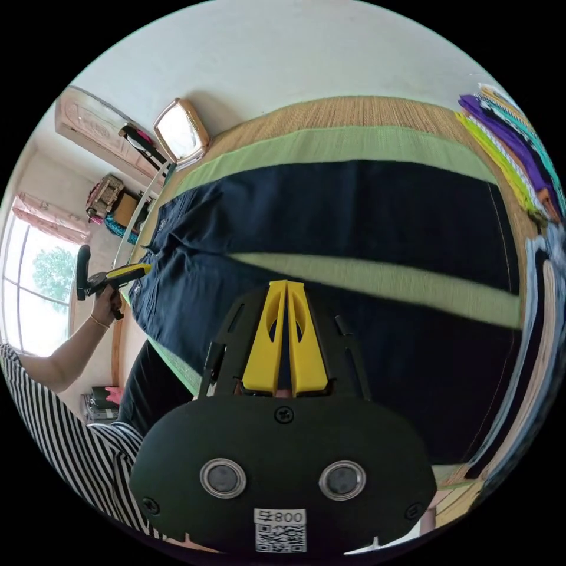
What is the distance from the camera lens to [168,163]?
0.663 metres

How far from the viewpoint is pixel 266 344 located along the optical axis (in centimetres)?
7.4

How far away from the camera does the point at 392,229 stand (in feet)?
0.576

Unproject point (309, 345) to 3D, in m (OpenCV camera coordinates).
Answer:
(0.012, 0.027, 0.075)

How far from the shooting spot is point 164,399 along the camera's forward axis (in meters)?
0.300

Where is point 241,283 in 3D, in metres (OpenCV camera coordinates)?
(-0.065, -0.008, 0.246)

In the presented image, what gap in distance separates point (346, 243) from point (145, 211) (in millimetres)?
2051

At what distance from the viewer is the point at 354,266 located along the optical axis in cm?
19.0

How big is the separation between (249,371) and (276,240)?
21.0cm

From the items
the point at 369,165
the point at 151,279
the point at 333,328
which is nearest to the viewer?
the point at 333,328

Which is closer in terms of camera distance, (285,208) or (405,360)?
(405,360)

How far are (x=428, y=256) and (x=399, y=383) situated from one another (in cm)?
14.8

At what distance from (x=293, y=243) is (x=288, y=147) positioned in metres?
0.267

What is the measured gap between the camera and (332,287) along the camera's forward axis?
194mm

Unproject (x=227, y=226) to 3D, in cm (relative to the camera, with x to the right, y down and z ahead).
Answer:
(-11.0, -12.2, 29.8)

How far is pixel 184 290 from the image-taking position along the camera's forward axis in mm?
302

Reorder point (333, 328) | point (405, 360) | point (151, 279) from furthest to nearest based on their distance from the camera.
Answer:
point (151, 279)
point (405, 360)
point (333, 328)

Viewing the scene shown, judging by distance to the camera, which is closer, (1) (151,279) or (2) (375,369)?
(2) (375,369)

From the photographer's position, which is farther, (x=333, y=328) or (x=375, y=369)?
(x=375, y=369)

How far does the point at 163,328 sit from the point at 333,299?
0.357 metres

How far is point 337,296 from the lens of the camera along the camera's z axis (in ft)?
0.619

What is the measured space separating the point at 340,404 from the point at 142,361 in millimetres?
520

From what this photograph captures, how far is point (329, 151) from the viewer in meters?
0.246
